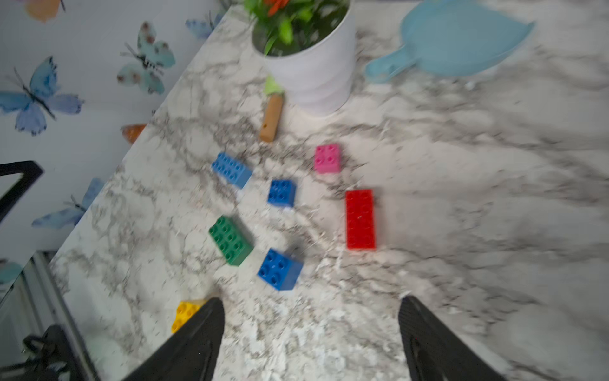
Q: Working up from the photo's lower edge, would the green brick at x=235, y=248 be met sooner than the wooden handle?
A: yes
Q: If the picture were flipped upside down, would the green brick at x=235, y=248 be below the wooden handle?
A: no
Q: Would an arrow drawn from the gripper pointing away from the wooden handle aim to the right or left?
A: right
